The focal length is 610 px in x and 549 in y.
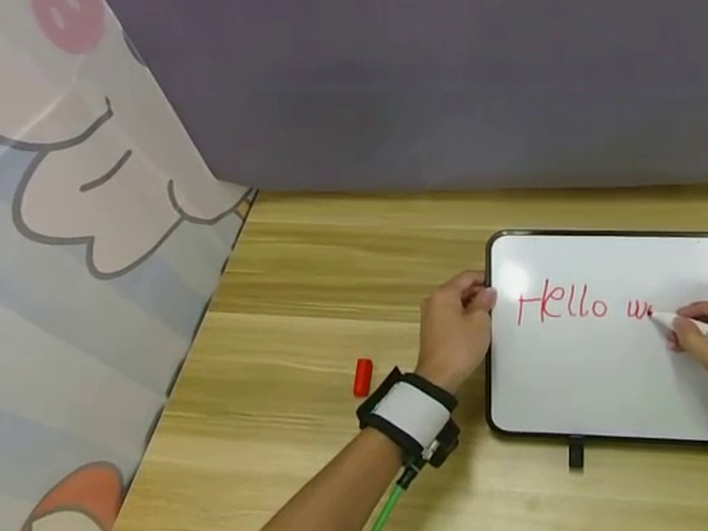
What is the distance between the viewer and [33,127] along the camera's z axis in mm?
494

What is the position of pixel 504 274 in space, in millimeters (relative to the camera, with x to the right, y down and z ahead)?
(138, 11, 554)

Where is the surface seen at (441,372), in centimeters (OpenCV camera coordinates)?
(6.8, 9.0, 47.8)

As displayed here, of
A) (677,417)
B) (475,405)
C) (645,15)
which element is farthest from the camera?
(475,405)

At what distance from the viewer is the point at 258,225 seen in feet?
2.638

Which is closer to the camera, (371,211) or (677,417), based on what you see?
(677,417)

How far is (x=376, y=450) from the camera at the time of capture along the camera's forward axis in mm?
458

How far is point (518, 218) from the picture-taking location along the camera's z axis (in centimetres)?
72.1

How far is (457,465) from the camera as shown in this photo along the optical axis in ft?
1.963

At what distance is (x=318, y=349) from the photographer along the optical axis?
0.685 meters

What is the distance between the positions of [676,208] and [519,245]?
0.256 m

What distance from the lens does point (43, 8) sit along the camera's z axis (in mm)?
494

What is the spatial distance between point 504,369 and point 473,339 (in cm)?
8.7

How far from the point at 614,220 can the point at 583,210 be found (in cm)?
4.3

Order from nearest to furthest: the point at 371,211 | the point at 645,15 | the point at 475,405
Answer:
the point at 645,15, the point at 475,405, the point at 371,211

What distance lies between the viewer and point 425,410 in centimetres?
45.8

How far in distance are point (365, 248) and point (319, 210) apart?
0.296 feet

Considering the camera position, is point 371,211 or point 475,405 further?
point 371,211

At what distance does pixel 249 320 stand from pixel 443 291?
10.95 inches

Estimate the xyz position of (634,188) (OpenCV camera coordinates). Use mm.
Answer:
(351, -103, 714)

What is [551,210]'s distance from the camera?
0.708 meters

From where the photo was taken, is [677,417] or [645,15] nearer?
[645,15]

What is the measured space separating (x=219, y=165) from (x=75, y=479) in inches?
14.37
